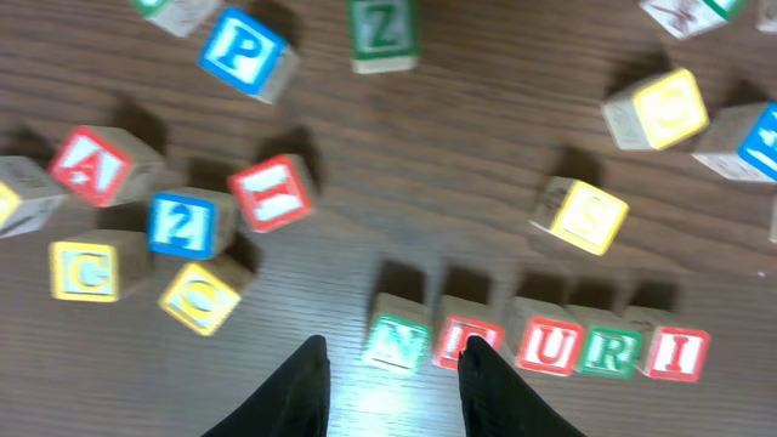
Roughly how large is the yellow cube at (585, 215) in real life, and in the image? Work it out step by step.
Real size ≈ 4.1 cm
Edges: (543, 195), (616, 231)
Apparent size = √((616 − 543)² + (231 − 195)²) = 81 px
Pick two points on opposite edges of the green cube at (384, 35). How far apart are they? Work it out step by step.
Real size ≈ 3.1 cm
Edges: (352, 37), (418, 33)
Apparent size = √((418 − 352)² + (37 − 33)²) = 66 px
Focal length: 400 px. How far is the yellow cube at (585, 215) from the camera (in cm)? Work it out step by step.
Depth = focal length × real size ÷ apparent size = 400 × 4.1 ÷ 81 = 20.2 cm
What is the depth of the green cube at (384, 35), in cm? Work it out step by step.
Depth = focal length × real size ÷ apparent size = 400 × 3.1 ÷ 66 = 18.8 cm
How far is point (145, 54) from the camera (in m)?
0.206
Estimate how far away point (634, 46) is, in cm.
21.4
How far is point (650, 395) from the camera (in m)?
0.251
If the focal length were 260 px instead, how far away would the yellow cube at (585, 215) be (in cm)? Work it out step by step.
Depth = focal length × real size ÷ apparent size = 260 × 4.1 ÷ 81 = 13.2 cm
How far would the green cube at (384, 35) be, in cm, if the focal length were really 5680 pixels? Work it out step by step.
Depth = focal length × real size ÷ apparent size = 5680 × 3.1 ÷ 66 = 266.8 cm
